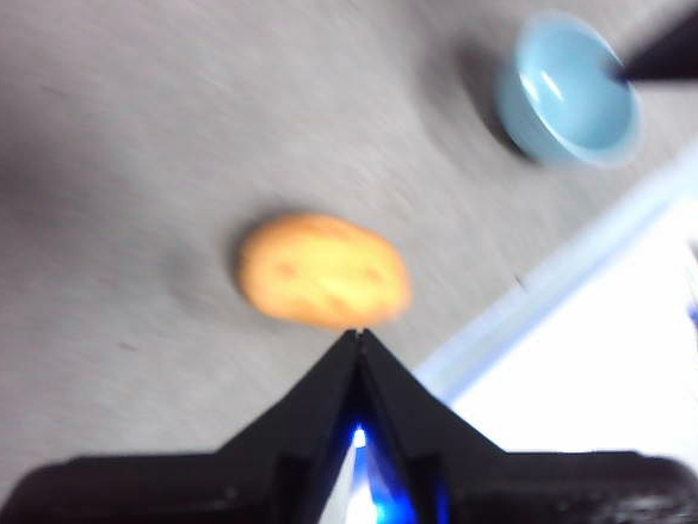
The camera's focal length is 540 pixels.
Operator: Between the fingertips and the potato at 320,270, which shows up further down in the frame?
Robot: the fingertips
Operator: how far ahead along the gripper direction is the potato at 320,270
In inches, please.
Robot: 6.3 inches
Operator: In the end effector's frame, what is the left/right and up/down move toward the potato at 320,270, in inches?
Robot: left 0.8 inches; down 1.8 inches
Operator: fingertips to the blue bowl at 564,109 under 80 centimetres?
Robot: yes
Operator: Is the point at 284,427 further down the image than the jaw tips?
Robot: yes
